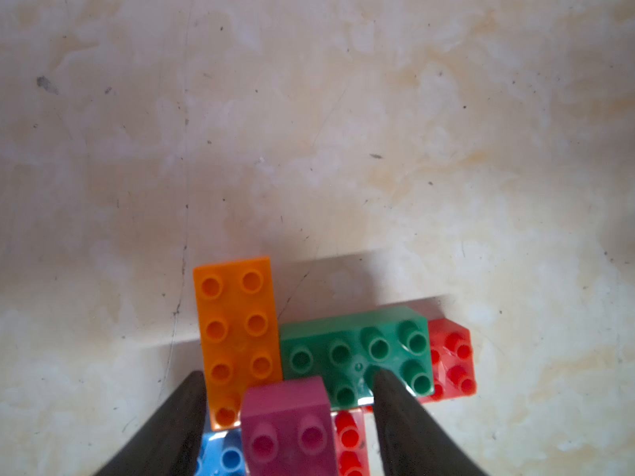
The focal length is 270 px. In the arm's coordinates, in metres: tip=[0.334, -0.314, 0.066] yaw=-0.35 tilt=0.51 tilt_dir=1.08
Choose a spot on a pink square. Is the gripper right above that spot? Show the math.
Pink square: pixel (287, 428)
Going straight down, the gripper lands at: (287, 386)
Error right in the picture ≈ -0.001 m
Error up in the picture ≈ -0.010 m
Picture right, in the arm's axes = (cos(yaw), sin(yaw)) = (cos(-0.35), sin(-0.35)) = (0.939, -0.343)
Picture up, in the arm's axes = (-sin(yaw), cos(yaw)) = (0.343, 0.939)
Move = error right × picture right + error up × picture up = -0.001 × (0.939, -0.343) + (-0.010) × (0.343, 0.939) = (-0.004, -0.009) m
New position = tip + move = (0.334, -0.314) + (-0.004, -0.009) = (0.330, -0.323) m
Distance to move = √((-0.004)² + (-0.009)²) = 0.010 m
Lined up (within 0.02 m)? 0.010 < 0.02, so yes
